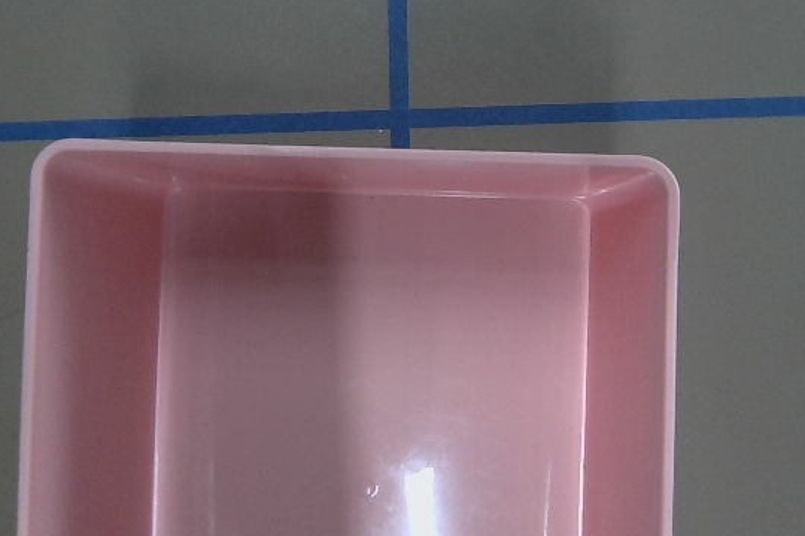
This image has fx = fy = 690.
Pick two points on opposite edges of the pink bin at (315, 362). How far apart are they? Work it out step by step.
True size ≈ 24.7 cm
Edges: (26, 358), (672, 372)
Apparent size = √((672 - 26)² + (372 - 358)²) = 646 px
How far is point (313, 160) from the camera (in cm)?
26.7
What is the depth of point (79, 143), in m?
0.27
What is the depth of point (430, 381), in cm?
35.7
